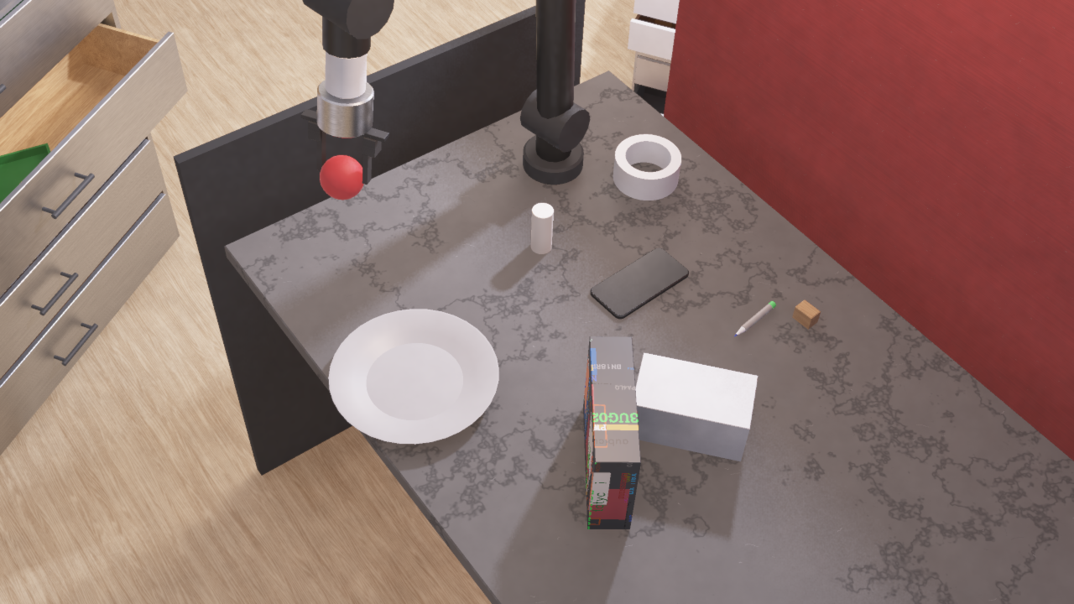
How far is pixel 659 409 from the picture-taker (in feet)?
5.371

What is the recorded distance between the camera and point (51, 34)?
230.7 centimetres

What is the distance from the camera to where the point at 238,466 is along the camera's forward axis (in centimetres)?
256.3

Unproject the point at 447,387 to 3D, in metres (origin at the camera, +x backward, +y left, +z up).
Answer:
(-1.745, 0.128, -0.123)

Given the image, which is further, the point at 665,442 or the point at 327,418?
the point at 327,418

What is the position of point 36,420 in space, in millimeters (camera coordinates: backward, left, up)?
(-2625, 1078, -256)

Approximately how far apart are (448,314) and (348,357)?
0.162 m

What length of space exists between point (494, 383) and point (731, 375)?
332mm

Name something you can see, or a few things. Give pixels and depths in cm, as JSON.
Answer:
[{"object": "phone", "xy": [638, 283], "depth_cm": 188.0}]

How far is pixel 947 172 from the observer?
1883mm

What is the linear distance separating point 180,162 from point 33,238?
504mm

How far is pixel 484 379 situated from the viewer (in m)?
1.743

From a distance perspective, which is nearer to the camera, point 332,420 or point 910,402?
point 910,402

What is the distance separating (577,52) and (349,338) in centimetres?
81.4

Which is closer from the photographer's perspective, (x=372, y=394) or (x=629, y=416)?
(x=629, y=416)

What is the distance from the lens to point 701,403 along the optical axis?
5.398 feet

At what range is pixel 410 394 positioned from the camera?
5.693 feet

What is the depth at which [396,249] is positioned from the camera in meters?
1.925
